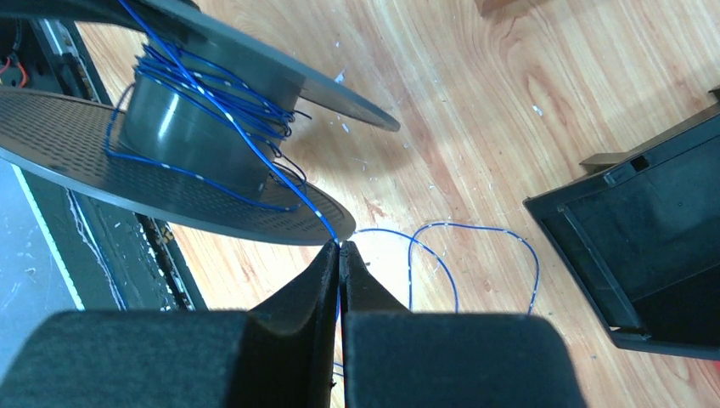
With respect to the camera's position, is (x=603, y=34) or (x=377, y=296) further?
(x=603, y=34)

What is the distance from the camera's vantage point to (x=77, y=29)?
0.378 metres

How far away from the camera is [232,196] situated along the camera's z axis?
0.161 m

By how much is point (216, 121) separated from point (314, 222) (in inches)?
2.53

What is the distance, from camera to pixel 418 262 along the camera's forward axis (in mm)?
312

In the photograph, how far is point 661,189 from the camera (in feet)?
0.849

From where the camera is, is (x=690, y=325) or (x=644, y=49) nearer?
(x=690, y=325)

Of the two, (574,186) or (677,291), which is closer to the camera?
(574,186)

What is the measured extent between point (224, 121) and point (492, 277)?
9.32 inches

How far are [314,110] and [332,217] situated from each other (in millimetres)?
156

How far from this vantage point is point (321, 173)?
0.325 metres

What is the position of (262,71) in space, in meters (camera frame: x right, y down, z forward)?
(-0.043, -0.060, 0.167)

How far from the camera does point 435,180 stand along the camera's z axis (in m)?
0.301

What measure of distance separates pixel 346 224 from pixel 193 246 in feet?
0.764

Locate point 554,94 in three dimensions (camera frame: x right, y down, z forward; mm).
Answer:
(149, -80, 272)

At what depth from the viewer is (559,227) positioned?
0.809 feet

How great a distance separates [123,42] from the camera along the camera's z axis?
0.364m

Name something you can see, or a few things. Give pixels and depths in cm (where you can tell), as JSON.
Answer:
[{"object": "black bin", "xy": [645, 246], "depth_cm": 26.5}, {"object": "cable", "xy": [246, 136]}, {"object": "perforated flange", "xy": [102, 170], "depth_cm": 13.1}]
